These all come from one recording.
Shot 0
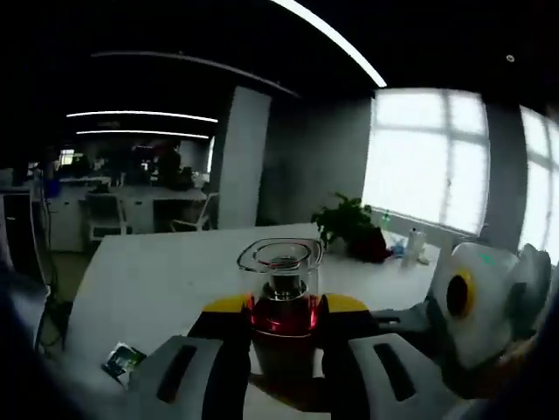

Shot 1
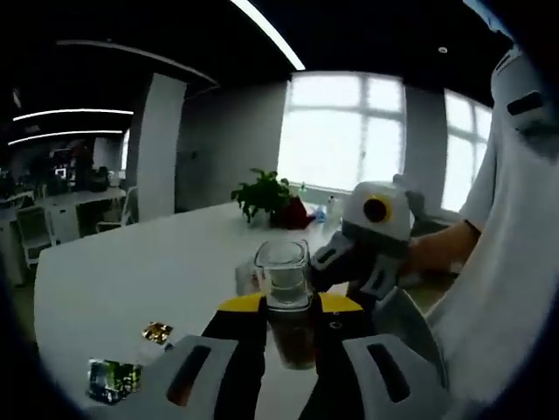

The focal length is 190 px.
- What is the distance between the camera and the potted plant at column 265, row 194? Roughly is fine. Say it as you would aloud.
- one hundred nine centimetres
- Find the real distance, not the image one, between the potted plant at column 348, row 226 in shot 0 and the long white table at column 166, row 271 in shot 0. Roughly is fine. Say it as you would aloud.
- ninety-three centimetres
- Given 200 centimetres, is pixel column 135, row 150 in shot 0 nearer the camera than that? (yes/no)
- no
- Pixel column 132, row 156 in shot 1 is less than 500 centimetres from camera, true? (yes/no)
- yes
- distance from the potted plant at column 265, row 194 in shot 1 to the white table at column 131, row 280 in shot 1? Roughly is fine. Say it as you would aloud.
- eighty-four centimetres
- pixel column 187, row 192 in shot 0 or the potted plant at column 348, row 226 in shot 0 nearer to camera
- the potted plant at column 348, row 226 in shot 0
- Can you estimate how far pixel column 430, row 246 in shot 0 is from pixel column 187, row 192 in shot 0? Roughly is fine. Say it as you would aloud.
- three hundred thirty-three centimetres
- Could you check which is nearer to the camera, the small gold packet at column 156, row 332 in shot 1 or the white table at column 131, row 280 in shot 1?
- the small gold packet
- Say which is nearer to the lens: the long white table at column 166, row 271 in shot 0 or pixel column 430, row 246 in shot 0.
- the long white table at column 166, row 271 in shot 0
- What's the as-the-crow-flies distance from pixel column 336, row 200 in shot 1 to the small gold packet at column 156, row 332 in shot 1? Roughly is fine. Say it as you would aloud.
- one hundred sixty-three centimetres
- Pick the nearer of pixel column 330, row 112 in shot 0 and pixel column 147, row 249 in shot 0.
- pixel column 147, row 249 in shot 0
